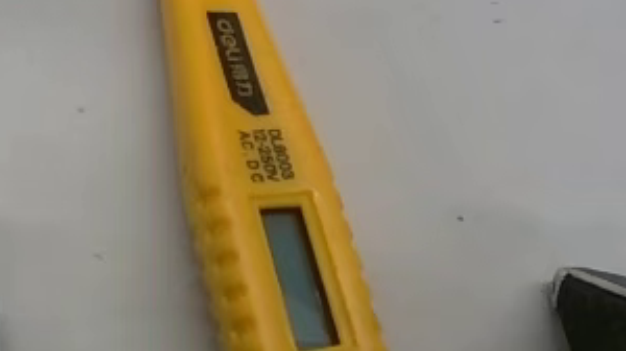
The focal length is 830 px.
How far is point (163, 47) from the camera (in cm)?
10.7
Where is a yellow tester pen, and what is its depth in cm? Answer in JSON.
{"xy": [280, 264], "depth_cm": 8.9}
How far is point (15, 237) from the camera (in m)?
0.098
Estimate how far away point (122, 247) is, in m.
0.099
